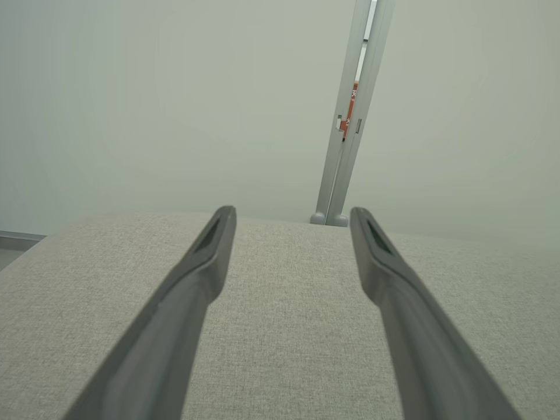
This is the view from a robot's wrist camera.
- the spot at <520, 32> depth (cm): 58.1
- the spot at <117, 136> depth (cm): 69.6
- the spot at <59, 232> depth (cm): 40.6
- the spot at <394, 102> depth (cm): 65.6
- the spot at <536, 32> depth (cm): 58.0
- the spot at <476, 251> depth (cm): 46.0
